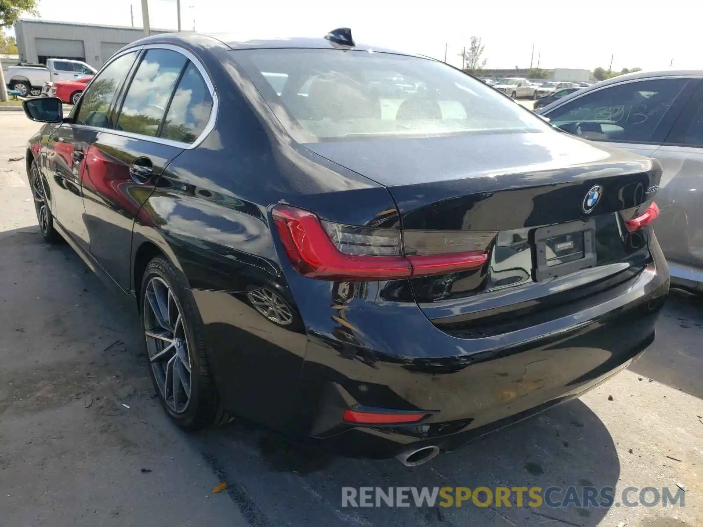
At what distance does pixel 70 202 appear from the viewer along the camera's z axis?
365 cm

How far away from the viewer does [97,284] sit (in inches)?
166

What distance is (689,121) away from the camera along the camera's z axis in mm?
3785

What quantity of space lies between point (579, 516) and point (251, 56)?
2.25 m

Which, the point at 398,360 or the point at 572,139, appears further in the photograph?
the point at 572,139

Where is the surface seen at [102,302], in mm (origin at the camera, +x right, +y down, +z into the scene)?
(-1735, 271, 3914)

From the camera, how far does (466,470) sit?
2338mm

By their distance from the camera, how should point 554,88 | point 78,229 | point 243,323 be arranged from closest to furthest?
point 243,323 → point 78,229 → point 554,88

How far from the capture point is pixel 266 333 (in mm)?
1819

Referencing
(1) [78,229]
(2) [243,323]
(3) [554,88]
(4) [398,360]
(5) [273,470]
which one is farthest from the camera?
(3) [554,88]

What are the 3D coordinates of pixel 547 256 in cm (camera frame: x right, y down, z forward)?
(65, -2, 187)

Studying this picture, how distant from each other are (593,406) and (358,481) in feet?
4.32

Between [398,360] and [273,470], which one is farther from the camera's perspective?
[273,470]

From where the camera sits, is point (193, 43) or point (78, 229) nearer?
point (193, 43)

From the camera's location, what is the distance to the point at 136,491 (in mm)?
2170

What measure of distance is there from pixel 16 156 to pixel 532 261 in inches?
409

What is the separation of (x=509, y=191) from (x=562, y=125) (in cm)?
321

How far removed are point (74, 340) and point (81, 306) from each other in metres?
0.54

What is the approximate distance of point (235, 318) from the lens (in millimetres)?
1949

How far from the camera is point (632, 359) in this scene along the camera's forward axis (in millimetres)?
2229

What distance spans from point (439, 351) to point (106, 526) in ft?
4.47

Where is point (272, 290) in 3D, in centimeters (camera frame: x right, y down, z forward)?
(-25, 9, 176)

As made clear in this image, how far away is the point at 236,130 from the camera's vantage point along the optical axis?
208 centimetres
